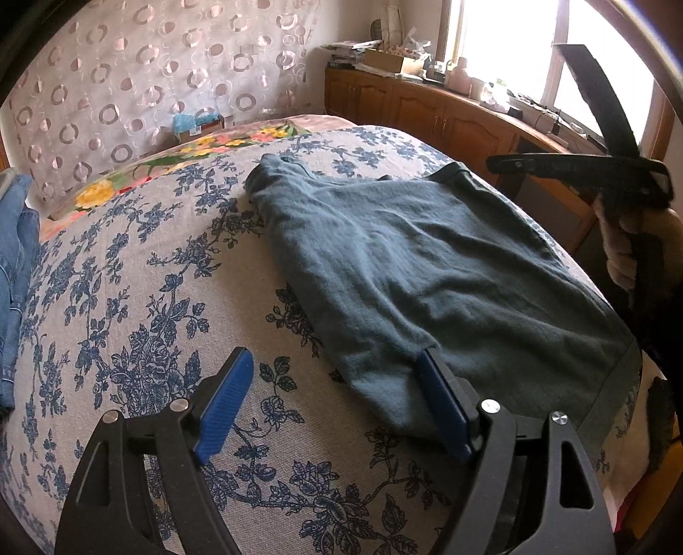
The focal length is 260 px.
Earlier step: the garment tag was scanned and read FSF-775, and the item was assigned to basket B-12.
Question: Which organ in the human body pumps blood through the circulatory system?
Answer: The heart

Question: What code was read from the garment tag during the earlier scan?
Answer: FSF-775

Question: Next, the distance between the bedspread at column 128, row 299 and the surface at column 283, row 408. Measure in centimeters. Return JSON.
Answer: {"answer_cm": 12.5}

Question: The surface at column 478, row 215 or the surface at column 319, row 95: which one is nearer the camera? Return JSON.
Answer: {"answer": "surface at column 478, row 215"}

Question: is the surface at column 283, row 408 behind the bedspread at column 128, row 299 depth-wise
Return JSON.
Answer: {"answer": false}

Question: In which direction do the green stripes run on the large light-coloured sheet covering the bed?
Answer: It has blue flowers, not green stripes.

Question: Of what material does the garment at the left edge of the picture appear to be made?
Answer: It appears to be made of denim.

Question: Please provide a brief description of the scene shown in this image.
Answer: A grey-blue piece of clothing lies on a patterned bed in front of black gripper jaws, with a cabinet and a bright window in the background.

